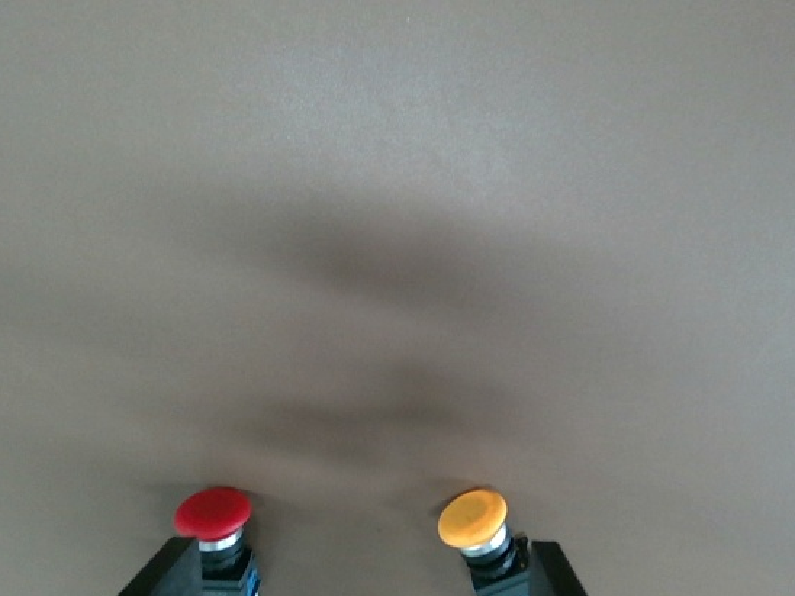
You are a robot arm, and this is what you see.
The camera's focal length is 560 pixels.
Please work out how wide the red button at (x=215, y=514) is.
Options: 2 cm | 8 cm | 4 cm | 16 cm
4 cm
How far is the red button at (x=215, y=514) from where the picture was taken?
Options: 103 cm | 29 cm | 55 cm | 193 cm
29 cm
